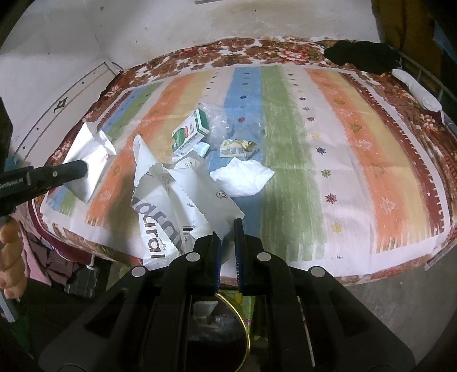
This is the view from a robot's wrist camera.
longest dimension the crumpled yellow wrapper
7.2 cm

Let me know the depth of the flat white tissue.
32.2 cm

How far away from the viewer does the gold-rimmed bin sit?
34.2 cm

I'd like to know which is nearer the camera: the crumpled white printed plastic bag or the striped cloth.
The crumpled white printed plastic bag

